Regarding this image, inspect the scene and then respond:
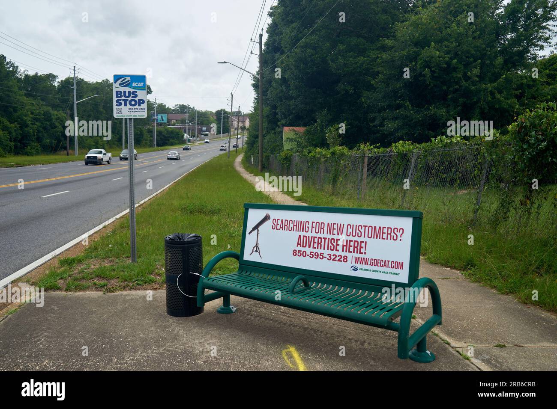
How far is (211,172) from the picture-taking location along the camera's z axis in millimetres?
31953

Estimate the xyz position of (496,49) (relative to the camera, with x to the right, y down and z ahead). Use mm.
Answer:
(12361, -8812, 24141)

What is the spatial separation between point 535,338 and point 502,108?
23536mm

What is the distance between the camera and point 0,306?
4930mm

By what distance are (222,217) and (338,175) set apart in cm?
662

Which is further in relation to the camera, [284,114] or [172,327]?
[284,114]

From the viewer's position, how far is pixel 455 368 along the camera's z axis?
351 cm

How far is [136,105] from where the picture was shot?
254 inches

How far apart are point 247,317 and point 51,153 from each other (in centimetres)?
6943

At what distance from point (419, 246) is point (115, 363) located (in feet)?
9.24

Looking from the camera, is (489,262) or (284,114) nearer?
(489,262)

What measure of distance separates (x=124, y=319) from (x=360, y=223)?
2682 millimetres

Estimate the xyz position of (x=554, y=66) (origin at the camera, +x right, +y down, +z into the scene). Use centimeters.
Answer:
(1924, -964, 2969)

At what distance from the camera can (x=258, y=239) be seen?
5.00 metres

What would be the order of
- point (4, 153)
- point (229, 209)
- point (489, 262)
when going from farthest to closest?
point (4, 153) → point (229, 209) → point (489, 262)

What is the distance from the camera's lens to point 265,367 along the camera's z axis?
3.49 meters

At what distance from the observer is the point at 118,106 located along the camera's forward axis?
6406 millimetres

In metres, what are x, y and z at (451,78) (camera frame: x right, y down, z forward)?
(9.58, -7.00, 23.53)

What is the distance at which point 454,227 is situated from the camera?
811 centimetres

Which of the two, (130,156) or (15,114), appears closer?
(130,156)

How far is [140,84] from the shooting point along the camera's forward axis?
647 cm

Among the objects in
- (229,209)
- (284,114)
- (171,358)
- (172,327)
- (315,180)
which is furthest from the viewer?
(284,114)
